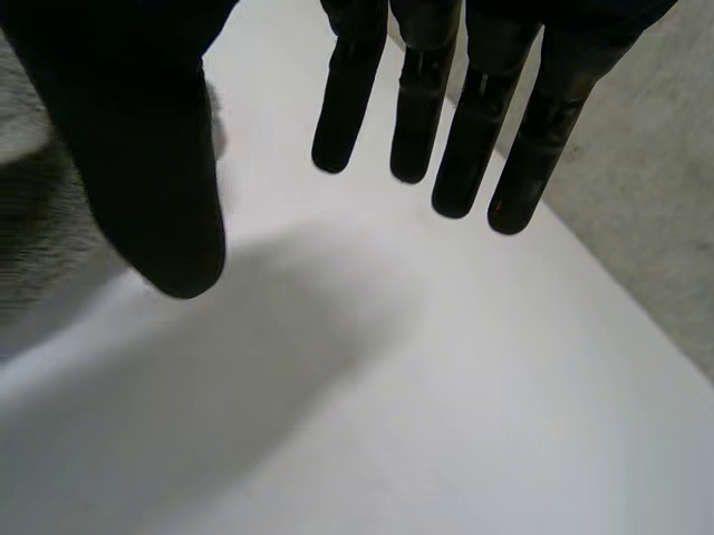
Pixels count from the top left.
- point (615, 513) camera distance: 288 mm
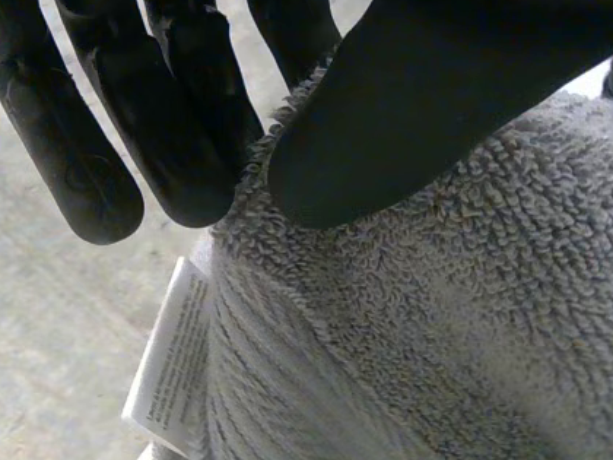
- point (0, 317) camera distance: 623 mm
